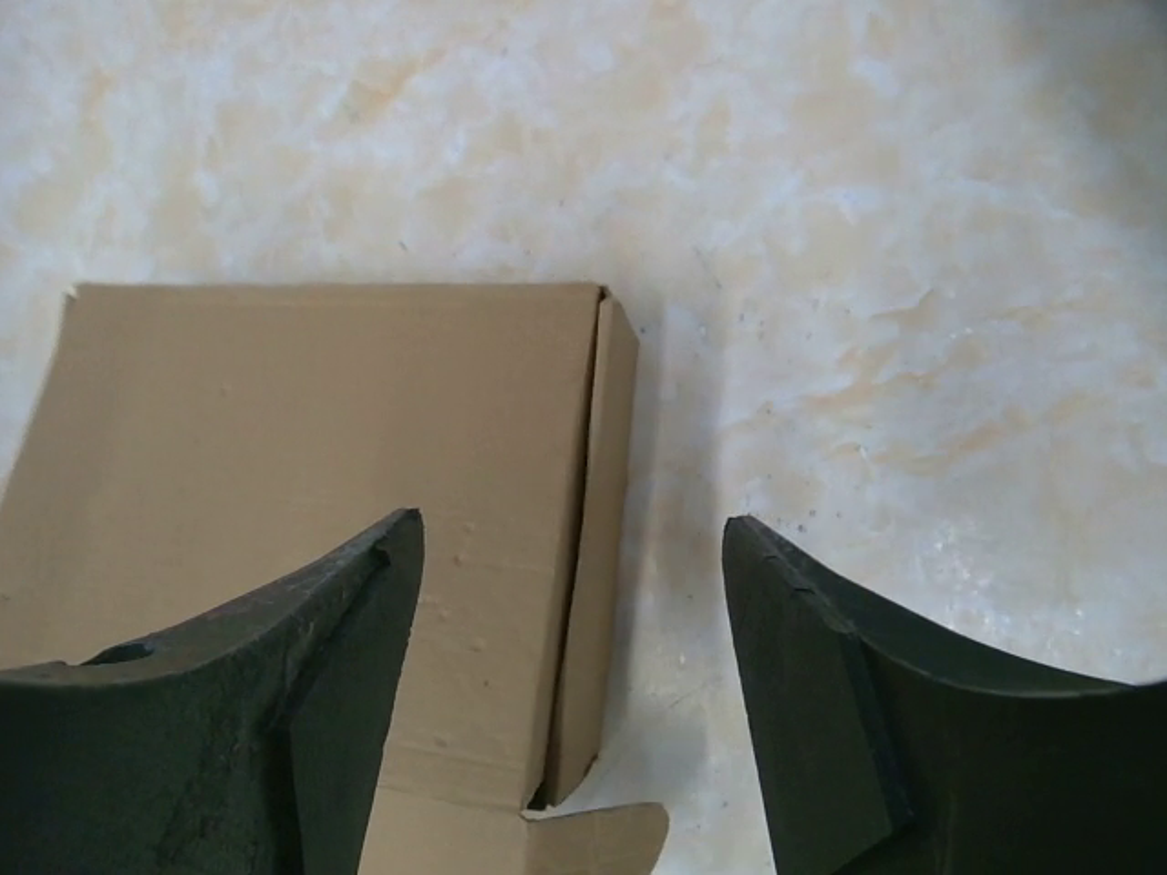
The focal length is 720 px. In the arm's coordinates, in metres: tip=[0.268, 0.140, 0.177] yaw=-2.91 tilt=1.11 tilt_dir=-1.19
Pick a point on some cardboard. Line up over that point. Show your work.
Cardboard: at (221, 432)
Where the gripper would land: (680, 570)
Error right in the image: about -0.177 m
Error up in the image: about 0.054 m
Image right, in the arm's axes = (cos(yaw), sin(yaw)) = (cos(-2.91), sin(-2.91)) = (-0.973, -0.230)
Image up, in the arm's axes = (-sin(yaw), cos(yaw)) = (0.230, -0.973)
Move = error right * image right + error up * image up = -0.177 * (-0.973, -0.230) + 0.054 * (0.230, -0.973) = (0.185, -0.012) m
Target = tip + move = (0.268, 0.140) + (0.185, -0.012) = (0.453, 0.128) m
Distance to move = sqrt(0.185^2 + (-0.012)^2) = 0.185 m
Already lined up (within 0.02 m)? 0.185 >= 0.02, so no
